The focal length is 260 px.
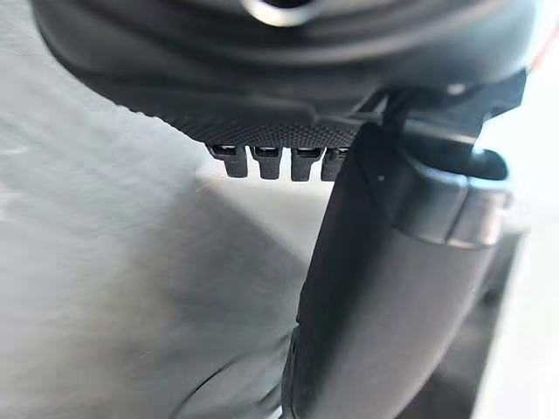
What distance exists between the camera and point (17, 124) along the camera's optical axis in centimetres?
44.6

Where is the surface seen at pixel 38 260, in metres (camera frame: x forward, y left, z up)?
(0.512, 0.507, -0.077)

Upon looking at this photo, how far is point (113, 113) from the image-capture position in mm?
566

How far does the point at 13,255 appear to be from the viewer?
47.8cm

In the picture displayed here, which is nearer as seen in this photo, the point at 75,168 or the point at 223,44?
the point at 223,44

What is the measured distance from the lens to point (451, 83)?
0.137 feet

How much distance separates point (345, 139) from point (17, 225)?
666 mm

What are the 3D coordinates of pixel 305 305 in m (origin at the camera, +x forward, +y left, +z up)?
(0.068, -0.004, -0.022)

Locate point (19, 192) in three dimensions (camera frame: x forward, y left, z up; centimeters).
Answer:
(46.8, 50.2, 5.5)

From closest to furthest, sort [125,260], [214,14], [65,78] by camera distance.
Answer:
[214,14] → [65,78] → [125,260]

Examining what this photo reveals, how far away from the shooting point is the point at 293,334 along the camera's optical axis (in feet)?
0.263

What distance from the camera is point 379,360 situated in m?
0.054

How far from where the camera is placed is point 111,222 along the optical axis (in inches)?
23.92

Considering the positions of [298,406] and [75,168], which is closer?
[298,406]

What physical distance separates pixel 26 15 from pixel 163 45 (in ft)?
2.189

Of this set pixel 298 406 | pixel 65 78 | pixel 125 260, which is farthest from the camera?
pixel 125 260

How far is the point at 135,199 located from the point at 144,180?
52 millimetres

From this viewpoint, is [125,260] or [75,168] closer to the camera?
[75,168]

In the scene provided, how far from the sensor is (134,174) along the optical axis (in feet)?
2.057

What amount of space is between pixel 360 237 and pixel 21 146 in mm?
662

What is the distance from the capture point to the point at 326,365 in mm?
60

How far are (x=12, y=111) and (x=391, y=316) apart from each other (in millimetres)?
672

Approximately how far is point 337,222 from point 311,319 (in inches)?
1.04
